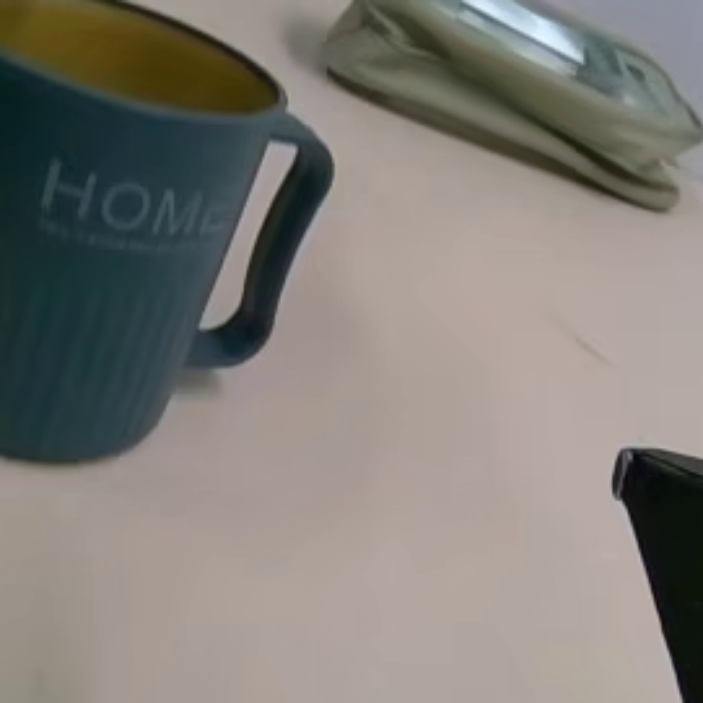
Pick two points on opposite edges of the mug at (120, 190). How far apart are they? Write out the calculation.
Real size ≈ 11.4 cm
Edges: (85, 460), (144, 8)
Apparent size = √((144 − 85)² + (460 − 8)²) = 456 px
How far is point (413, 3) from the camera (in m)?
0.593
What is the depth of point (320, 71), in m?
0.652
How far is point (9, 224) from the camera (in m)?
0.211
